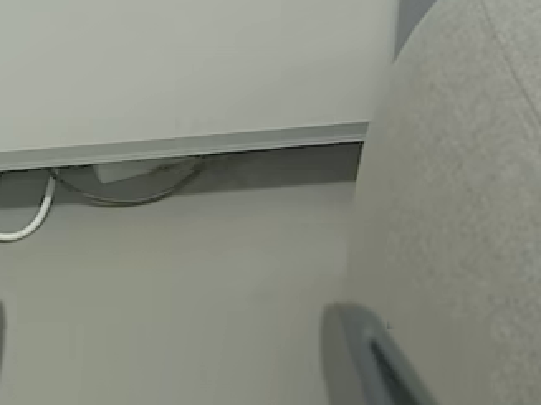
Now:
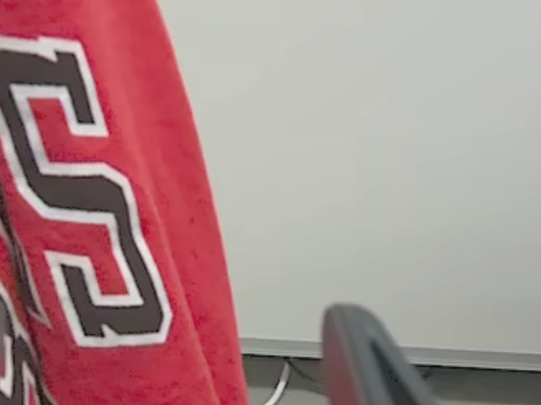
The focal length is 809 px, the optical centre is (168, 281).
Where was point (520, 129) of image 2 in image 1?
out of view
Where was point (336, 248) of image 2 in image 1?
[71, 31]
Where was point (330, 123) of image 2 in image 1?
out of view
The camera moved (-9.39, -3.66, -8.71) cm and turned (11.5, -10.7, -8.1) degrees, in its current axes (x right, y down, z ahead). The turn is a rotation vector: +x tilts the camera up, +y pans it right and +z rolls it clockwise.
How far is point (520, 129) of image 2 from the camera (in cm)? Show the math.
In image 1: out of view, so can't triangulate
Depth by eye ≈ 67.5 cm
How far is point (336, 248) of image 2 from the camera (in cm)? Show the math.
In image 1: (71, 31)
Lens distortion: small
With the camera's turn undone = (71, 31) rotated by (-11.5, 10.7, 8.1) degrees = (247, 201)
Disparity in x = 247 − 336 = -89 px
Pixels from centre = 247 − 168 = 79 px
Depth = (focal length × move right − pixels from centre × move ahead) ÷ disparity = (809 × (-9.39) − 79 × (-8.71)) ÷ (-89) = (-7596.51 − (-688.09)) ÷ (-89) = -6908.42 ÷ (-89) = 77.6 cm
